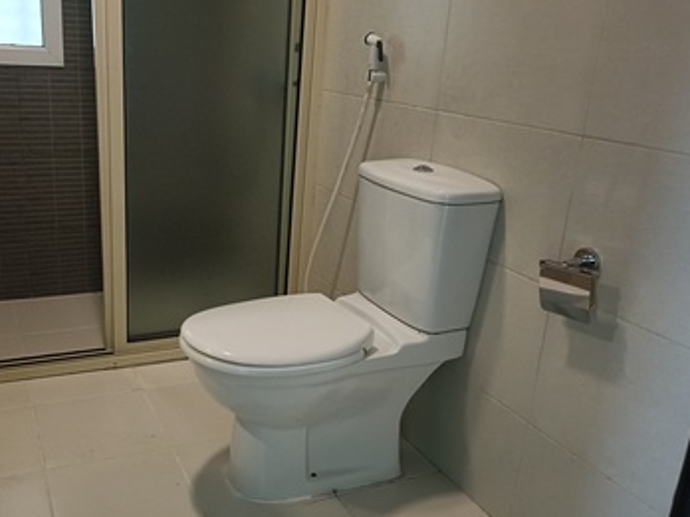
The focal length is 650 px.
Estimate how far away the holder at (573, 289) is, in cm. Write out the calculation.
Edges: (582, 247), (582, 322)
Real size ≈ 14.0 cm
Apparent size = 322 − 247 = 75 px
Depth = focal length × real size / apparent size = 650 × 14.0 / 75 = 121.3 cm
